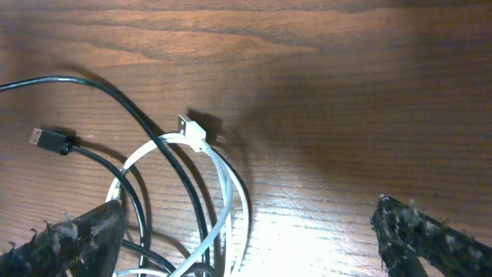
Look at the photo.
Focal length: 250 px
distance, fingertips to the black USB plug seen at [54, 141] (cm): 17.2
